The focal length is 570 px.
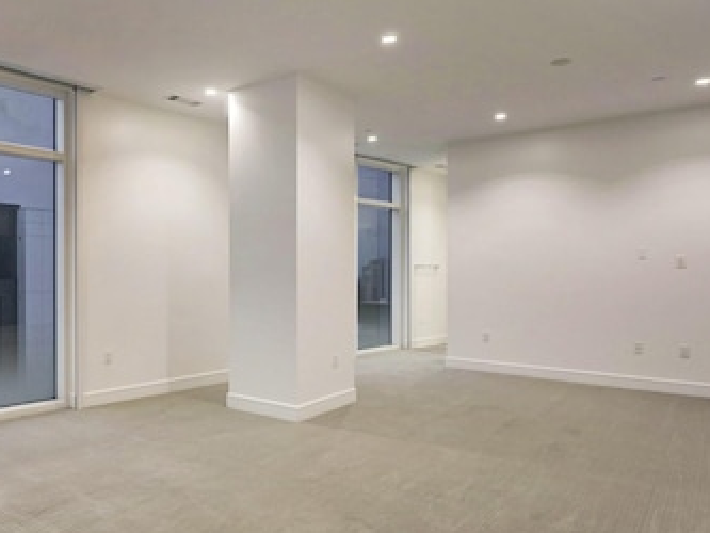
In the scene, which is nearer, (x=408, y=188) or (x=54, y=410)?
(x=54, y=410)

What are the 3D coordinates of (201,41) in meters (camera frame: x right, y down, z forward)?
(-1.13, -1.63, 4.03)

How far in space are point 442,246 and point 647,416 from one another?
5.20 m

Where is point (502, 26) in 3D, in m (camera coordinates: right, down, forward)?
(0.95, -1.62, 4.14)

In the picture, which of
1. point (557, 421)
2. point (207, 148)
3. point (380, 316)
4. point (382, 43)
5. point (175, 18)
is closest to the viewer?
point (175, 18)

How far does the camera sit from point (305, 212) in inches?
191

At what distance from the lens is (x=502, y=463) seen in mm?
3930

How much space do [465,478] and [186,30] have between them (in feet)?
11.4

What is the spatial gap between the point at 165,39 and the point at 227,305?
316 cm

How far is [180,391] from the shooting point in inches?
226

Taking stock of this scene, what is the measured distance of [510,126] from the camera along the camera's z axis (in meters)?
7.10

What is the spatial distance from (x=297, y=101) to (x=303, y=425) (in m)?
2.69

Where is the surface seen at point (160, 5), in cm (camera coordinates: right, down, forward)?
(-124, -164, 346)

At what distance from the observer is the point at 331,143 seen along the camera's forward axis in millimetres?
5252

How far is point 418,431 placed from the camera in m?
4.59

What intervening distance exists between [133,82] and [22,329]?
244cm

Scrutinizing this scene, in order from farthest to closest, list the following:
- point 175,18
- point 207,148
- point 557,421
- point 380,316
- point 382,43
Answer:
point 380,316 → point 207,148 → point 557,421 → point 382,43 → point 175,18

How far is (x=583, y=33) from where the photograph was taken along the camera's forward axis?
4.34 metres

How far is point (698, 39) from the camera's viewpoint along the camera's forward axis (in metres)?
4.61

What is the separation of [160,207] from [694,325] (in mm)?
5567

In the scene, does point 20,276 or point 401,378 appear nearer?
point 20,276

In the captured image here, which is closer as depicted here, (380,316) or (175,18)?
(175,18)

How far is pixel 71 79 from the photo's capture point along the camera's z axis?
4.71 metres
